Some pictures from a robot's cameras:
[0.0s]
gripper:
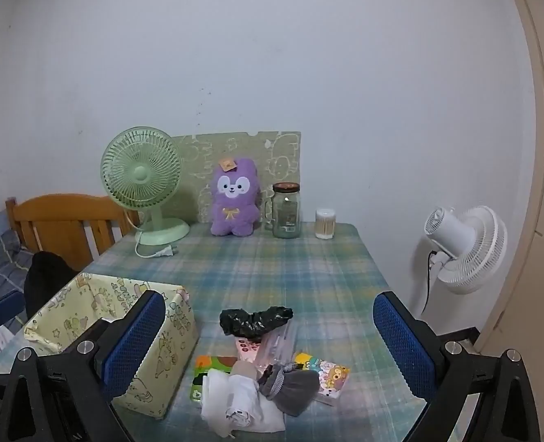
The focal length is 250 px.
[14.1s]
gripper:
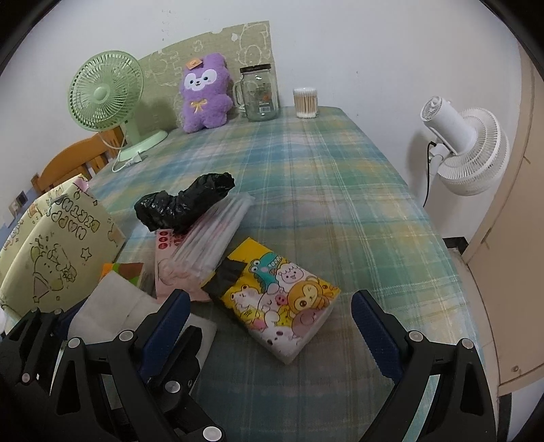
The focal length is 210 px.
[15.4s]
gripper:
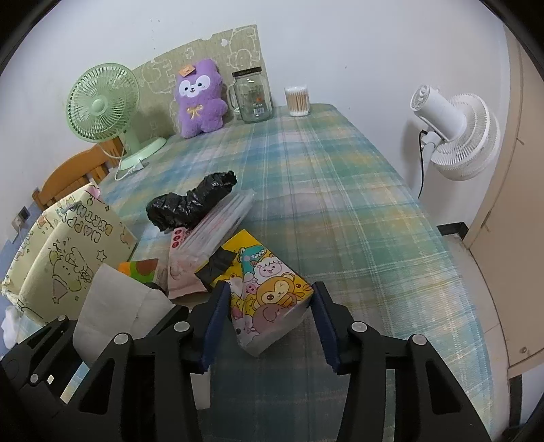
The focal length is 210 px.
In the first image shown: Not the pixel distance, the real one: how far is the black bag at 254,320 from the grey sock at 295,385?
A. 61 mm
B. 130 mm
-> B.
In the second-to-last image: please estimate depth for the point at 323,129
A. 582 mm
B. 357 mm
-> B.
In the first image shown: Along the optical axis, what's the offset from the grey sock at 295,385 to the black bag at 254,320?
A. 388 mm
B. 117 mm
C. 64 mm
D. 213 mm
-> B.
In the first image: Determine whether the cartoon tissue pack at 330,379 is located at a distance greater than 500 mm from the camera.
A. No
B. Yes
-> A.
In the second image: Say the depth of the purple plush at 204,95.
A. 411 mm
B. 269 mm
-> A.
